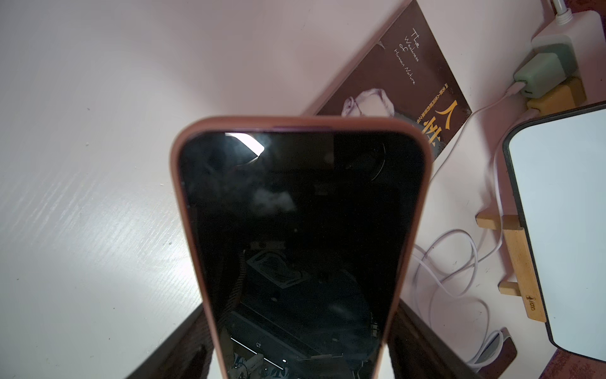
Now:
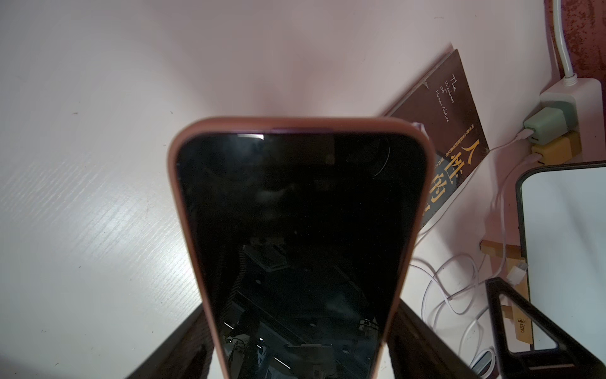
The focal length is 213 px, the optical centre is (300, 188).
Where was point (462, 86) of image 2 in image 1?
[427, 41]
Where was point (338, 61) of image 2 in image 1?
[272, 30]
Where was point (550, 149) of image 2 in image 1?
[547, 102]
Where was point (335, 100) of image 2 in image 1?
[276, 75]
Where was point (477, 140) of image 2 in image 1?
[454, 101]
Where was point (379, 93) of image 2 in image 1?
[328, 60]
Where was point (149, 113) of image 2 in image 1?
[63, 110]
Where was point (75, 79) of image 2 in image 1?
out of view
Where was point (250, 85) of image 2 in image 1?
[173, 68]
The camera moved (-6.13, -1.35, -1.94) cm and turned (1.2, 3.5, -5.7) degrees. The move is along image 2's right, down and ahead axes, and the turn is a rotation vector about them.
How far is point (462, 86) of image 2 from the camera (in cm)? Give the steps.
In image 1: (427, 41)
Lens distortion: small, but non-square pixels can throw off triangulation
Depth ≈ 25.9 cm
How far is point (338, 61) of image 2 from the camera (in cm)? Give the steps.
In image 1: (272, 30)
Lens distortion: small, but non-square pixels can throw off triangulation
Depth ≈ 21.4 cm
